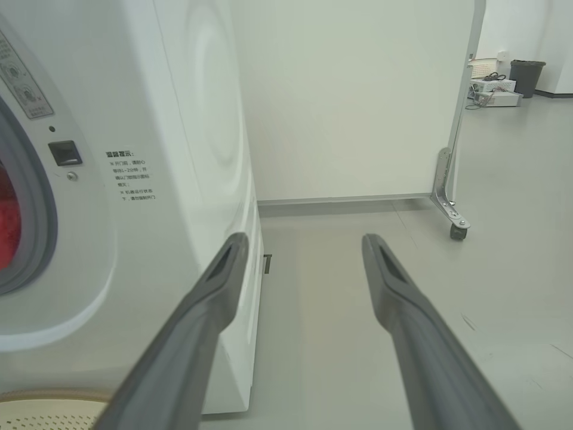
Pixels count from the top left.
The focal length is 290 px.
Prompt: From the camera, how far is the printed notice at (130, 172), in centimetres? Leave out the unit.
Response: 24.4

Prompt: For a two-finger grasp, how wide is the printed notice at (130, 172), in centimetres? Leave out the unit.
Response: 3.4

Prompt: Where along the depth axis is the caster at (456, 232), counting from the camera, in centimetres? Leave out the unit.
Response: 90.1

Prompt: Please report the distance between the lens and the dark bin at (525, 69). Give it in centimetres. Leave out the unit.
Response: 311.4

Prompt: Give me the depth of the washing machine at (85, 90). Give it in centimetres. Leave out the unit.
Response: 20.8

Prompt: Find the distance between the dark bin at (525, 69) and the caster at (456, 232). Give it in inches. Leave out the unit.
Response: 140.6

